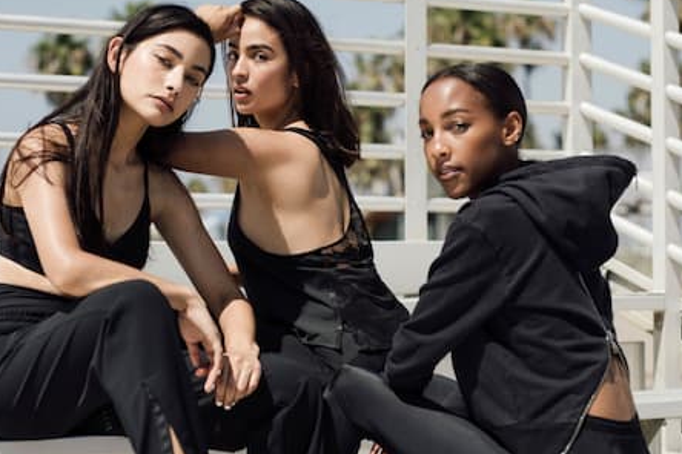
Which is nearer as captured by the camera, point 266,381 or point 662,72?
point 266,381

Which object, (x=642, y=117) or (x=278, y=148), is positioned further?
(x=642, y=117)

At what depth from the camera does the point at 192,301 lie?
2.83m

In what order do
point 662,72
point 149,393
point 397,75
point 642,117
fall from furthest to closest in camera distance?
point 642,117
point 397,75
point 662,72
point 149,393

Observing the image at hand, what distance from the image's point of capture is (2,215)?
294 centimetres

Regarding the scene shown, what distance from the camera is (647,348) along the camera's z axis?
490 cm

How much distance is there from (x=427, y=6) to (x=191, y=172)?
2.30 metres

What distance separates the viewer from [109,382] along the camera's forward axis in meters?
2.52

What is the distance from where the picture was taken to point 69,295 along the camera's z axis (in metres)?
2.77

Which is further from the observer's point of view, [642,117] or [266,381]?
[642,117]

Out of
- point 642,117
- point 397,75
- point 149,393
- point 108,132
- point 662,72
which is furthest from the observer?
point 642,117

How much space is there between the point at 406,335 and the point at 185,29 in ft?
2.79

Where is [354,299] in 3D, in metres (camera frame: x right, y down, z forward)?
(0.03, 0.17, 3.14)

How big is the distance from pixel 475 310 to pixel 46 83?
2.44 m

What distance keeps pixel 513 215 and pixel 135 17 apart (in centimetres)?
104

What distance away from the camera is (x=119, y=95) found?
9.75ft

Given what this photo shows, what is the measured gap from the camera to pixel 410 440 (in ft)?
8.87

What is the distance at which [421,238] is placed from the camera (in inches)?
202

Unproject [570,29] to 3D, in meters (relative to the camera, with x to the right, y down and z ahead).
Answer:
(0.97, -0.83, 5.54)

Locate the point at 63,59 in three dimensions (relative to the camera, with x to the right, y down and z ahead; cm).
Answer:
(-1094, -663, 5178)

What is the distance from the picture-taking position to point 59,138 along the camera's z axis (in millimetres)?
2907

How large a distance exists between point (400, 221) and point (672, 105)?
1227 mm

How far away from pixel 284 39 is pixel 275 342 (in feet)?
2.46
